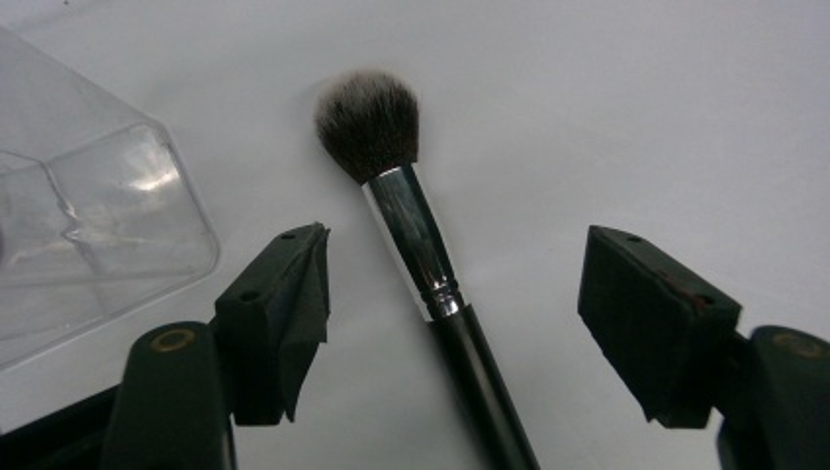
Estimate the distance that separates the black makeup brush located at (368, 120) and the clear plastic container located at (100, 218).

101 mm

